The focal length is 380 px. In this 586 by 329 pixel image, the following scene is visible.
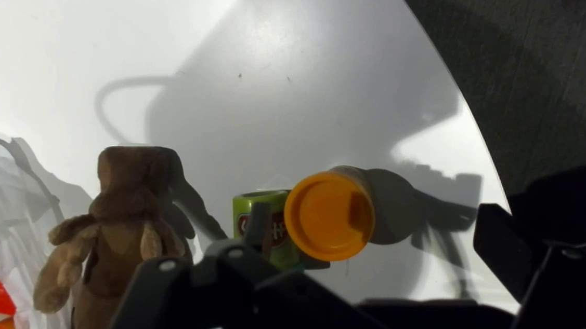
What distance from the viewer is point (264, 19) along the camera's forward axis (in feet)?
0.84

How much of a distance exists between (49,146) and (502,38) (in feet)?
3.15

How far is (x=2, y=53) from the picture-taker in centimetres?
33.4

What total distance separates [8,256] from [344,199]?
0.860 feet

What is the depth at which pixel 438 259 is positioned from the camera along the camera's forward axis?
0.25m

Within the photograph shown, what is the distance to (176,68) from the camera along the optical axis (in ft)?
0.94

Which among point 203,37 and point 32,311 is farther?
point 32,311

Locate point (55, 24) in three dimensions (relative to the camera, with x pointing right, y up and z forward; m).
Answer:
(-0.189, 0.112, 0.310)

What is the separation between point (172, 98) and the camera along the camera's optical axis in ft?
0.96

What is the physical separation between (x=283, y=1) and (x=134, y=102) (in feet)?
0.47

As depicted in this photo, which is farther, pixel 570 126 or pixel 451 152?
pixel 570 126

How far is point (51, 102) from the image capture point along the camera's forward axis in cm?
32.9

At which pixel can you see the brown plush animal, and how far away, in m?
(114, 245), 0.262 m

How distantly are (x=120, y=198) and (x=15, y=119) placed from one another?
0.17m

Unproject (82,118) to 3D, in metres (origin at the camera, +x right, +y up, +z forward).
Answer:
(-0.175, 0.039, 0.322)

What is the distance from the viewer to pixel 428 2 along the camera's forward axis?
94.1cm

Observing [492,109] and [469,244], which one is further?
[492,109]
